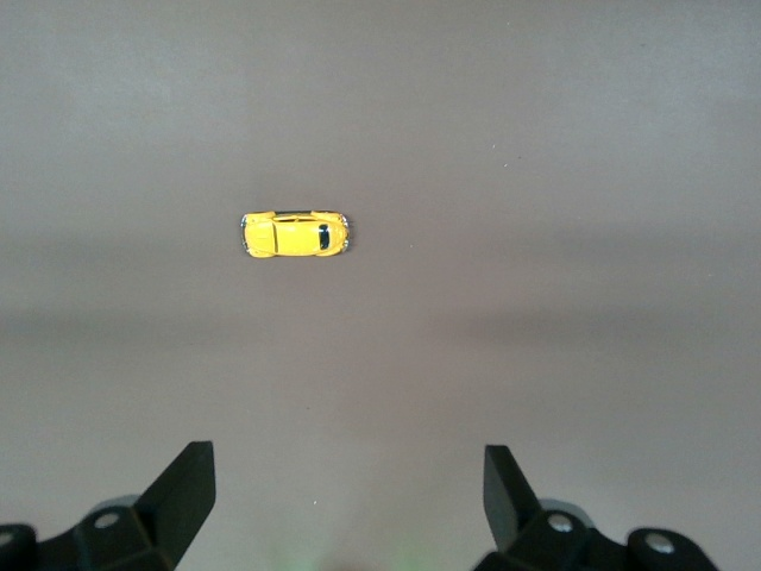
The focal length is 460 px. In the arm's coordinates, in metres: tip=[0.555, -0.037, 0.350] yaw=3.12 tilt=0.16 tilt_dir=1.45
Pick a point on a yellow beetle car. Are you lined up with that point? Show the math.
Yellow beetle car: at (287, 232)
Where the gripper would land: (375, 254)
Offset right in the picture ≈ -0.087 m
Offset up in the picture ≈ 0.031 m
Picture right, in the arm's axes = (cos(yaw), sin(yaw)) = (cos(3.12), sin(3.12)) = (-1.000, 0.022)
Picture up, in the arm's axes = (-sin(yaw), cos(yaw)) = (-0.022, -1.000)
Move = offset right × picture right + offset up × picture up = -0.087 × (-1.000, 0.022) + 0.031 × (-0.022, -1.000) = (0.086, -0.033) m
New position = tip + move = (0.555, -0.037) + (0.086, -0.033) = (0.641, -0.070) m
Length of the move = √(0.086² + (-0.033)²) = 0.092 m
Lined up (within 0.02 m)? 0.092 ≥ 0.02, so no
